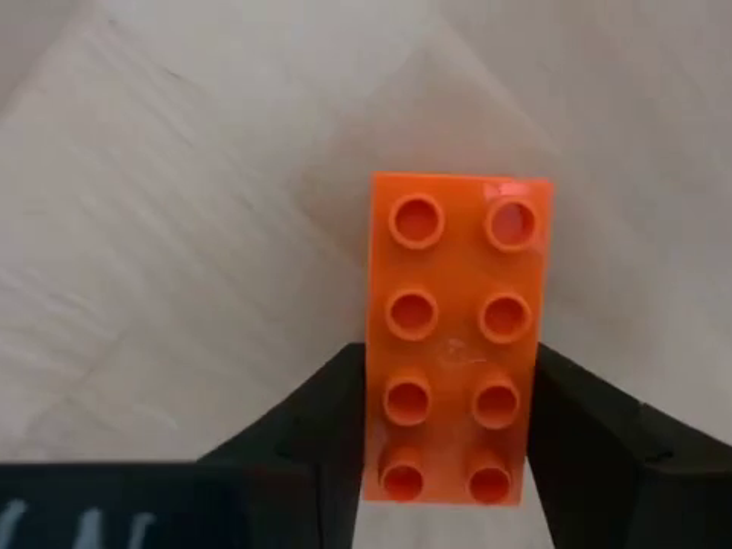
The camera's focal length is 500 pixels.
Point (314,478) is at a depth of 2.3 in.
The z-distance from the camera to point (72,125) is 4.1 in.
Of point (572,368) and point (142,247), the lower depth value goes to point (572,368).
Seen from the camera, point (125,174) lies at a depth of 4.2 in.
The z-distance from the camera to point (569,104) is 4.0 in.
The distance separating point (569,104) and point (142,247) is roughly 3.8 in.
